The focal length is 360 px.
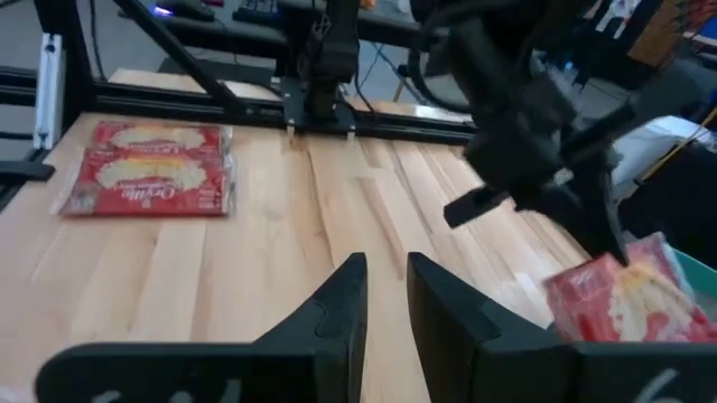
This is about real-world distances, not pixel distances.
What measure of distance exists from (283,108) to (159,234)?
0.326 meters

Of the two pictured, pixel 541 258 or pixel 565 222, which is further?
pixel 541 258

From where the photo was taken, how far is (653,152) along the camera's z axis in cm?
208.6

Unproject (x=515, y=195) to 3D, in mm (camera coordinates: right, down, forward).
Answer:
(114, -5, 257)

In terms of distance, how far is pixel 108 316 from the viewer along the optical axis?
30.5 cm

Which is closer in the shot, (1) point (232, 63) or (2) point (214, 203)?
(2) point (214, 203)

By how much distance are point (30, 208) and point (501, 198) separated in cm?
46.5

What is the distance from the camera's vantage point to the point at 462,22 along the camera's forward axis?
0.814ft

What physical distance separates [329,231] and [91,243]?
25.1 cm

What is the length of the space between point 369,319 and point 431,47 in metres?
0.255

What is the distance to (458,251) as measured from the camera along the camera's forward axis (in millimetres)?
473

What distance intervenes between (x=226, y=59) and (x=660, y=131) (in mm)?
2363

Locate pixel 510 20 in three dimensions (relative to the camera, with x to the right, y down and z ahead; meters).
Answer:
(0.099, -0.117, 0.230)

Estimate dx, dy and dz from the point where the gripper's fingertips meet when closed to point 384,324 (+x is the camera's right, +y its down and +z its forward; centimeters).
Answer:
(1.8, 10.3, 25.2)

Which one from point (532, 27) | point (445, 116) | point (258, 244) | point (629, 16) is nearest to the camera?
point (532, 27)

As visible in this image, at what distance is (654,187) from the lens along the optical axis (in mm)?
2010

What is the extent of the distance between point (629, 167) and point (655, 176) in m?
0.218

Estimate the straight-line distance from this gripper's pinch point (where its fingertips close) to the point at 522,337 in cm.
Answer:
5.3

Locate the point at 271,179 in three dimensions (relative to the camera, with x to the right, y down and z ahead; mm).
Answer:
(-118, -33, 509)

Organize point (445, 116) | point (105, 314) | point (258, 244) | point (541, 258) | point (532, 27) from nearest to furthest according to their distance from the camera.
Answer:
point (532, 27) < point (105, 314) < point (258, 244) < point (541, 258) < point (445, 116)

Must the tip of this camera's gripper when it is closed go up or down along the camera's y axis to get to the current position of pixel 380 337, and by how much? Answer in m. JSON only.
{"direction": "down", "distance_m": 0.111}

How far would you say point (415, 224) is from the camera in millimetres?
498

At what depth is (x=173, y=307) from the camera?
0.326m

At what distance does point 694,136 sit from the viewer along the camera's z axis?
1.974 m

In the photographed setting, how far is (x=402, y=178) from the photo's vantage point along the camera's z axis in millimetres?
583

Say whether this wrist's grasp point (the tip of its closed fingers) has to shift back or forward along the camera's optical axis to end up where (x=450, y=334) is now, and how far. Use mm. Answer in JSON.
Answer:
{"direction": "back", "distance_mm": 41}
